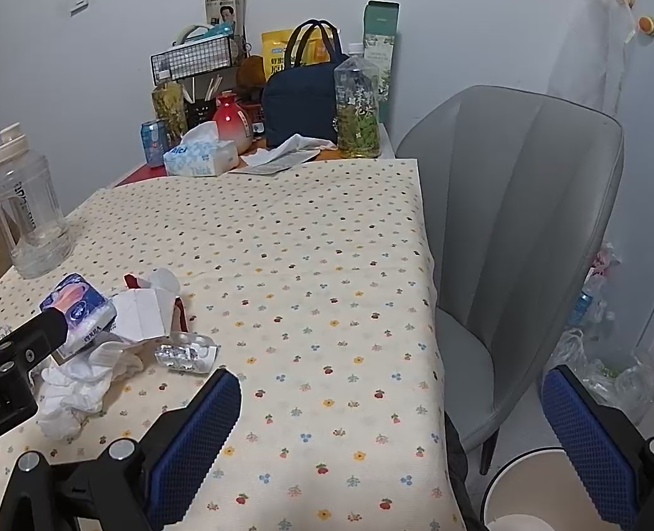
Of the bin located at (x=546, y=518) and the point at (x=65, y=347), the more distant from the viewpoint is the bin located at (x=546, y=518).
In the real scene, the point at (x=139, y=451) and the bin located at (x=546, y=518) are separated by 31.9 inches, point to point.
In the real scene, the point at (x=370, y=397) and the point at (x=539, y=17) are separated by 47.1 inches, point to point.
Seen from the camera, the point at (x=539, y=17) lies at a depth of 33.5 inches.
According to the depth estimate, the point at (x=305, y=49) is 32.8 inches from the camera.
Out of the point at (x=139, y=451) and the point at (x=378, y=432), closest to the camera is the point at (x=139, y=451).
